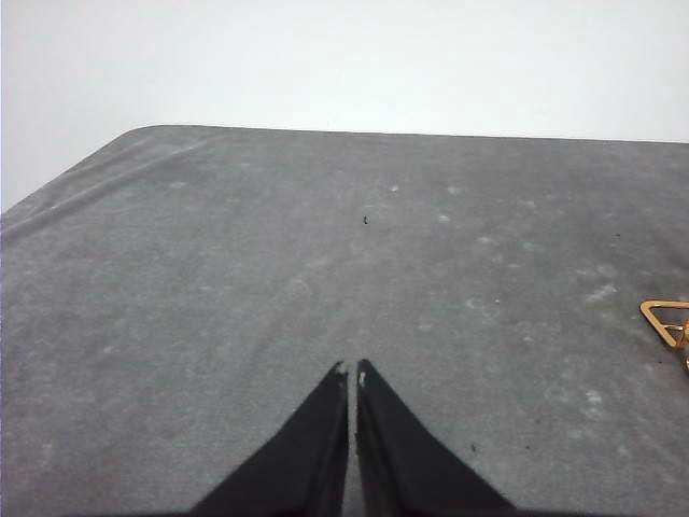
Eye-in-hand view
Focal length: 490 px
<question>Work out how far the surface at [61, 325] is from the camera's viewpoint. Answer in inches. Leave out the unit.</question>
<answer>13.3</answer>
<question>Need the closer of the surface at [315, 365] and the surface at [482, 194] to the camera.</question>
<answer>surface at [315, 365]</answer>
<question>I'd like the distance from the camera to the surface at [655, 429]. Answer in inches. Leave out the unit.</question>
<answer>10.6</answer>
<question>how much behind the surface at [266, 338] is the surface at [418, 87]
Answer in inches. Leave out the unit.</question>
<answer>13.9</answer>
<question>Determine whether the surface at [243, 245] is positioned at a distance of less than 30 inches from the camera.</question>
<answer>Yes</answer>
